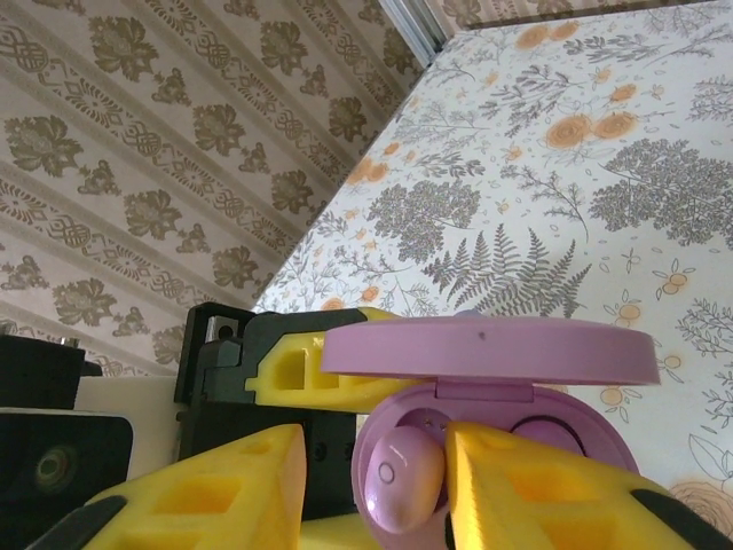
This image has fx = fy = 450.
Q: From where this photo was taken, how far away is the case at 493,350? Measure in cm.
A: I'd estimate 6.9 centimetres.
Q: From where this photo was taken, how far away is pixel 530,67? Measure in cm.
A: I'd estimate 50.6 centimetres.
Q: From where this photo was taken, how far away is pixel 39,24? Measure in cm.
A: I'd estimate 46.0 centimetres.
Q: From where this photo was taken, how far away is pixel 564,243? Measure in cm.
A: I'd estimate 36.8 centimetres.
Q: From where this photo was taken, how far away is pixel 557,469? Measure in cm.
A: I'd estimate 7.1 centimetres.
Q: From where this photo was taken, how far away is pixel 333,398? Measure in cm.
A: I'd estimate 11.4 centimetres.
